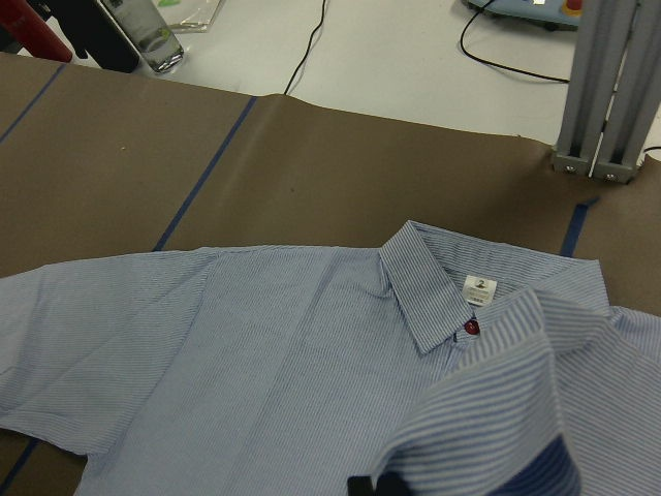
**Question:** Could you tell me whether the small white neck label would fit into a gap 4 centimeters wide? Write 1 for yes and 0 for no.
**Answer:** 1

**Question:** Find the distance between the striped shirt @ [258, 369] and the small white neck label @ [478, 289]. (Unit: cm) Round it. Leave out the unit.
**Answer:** 21

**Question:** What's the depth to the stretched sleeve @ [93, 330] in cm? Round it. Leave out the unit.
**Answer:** 51

